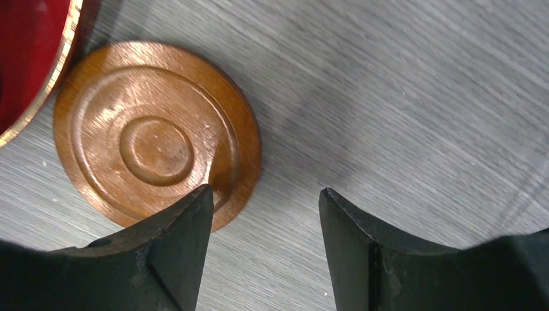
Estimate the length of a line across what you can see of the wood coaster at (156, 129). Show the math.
Real size ≈ 10.8 cm
Edges: (53, 129), (259, 141)
Size in pixels = √((259 - 53)² + (141 - 129)²) = 206 px
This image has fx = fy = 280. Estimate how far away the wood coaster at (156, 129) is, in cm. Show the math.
Distance from the camera = focal length · real size / size in pixels = 280 · 10.8 / 206 = 14.7 cm
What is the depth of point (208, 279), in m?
0.190
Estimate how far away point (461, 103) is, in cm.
13.4
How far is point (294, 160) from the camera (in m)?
0.151
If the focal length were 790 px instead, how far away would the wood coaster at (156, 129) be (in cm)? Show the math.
Distance from the camera = focal length · real size / size in pixels = 790 · 10.8 / 206 = 41.4 cm
